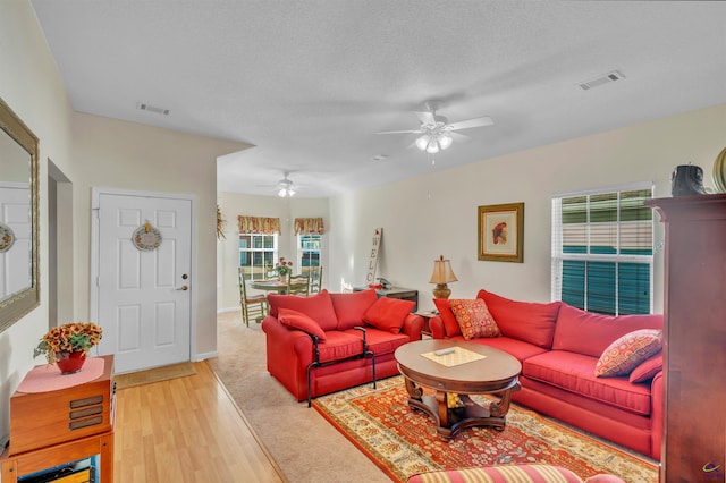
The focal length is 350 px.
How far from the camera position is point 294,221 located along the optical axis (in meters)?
8.23

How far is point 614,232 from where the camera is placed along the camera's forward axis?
3615mm

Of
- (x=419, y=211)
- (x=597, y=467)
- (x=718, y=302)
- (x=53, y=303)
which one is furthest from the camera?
(x=419, y=211)

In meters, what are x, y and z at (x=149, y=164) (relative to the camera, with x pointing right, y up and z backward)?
(-2.45, 0.88, -3.98)

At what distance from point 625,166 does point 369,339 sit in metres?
3.12

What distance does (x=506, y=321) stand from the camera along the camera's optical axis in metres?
3.62

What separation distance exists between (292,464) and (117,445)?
1311 millimetres

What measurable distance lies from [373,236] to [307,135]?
3159mm

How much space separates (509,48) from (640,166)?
2120 millimetres

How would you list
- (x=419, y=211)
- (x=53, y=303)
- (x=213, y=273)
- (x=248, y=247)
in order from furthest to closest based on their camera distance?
1. (x=248, y=247)
2. (x=419, y=211)
3. (x=213, y=273)
4. (x=53, y=303)

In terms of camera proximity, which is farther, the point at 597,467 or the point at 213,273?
the point at 213,273

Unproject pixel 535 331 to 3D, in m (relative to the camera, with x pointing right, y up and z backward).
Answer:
(1.68, -0.87, -3.37)

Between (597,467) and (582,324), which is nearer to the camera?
(597,467)

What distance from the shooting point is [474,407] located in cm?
275

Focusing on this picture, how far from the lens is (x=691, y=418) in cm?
142

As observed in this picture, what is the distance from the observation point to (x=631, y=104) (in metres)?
3.04

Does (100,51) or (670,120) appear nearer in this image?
(100,51)

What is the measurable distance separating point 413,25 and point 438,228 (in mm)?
3675

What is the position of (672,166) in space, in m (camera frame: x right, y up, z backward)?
(2.82, 0.69, -3.18)

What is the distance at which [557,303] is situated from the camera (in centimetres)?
345

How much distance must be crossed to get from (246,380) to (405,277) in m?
3.31

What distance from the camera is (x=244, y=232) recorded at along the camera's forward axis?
7.55 m

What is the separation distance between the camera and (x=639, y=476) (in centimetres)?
208
